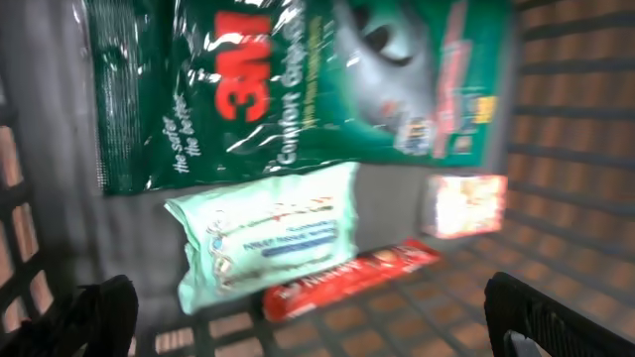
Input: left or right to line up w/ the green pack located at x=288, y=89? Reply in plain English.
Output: Compared with the jaws, the green pack located at x=288, y=89 is off to the left.
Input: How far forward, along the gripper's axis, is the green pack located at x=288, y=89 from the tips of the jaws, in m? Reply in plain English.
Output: Along the gripper's pointing direction, the green pack located at x=288, y=89 lies ahead of the fingertips by 0.135 m.
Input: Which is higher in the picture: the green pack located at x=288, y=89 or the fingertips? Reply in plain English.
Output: The green pack located at x=288, y=89 is higher in the picture.
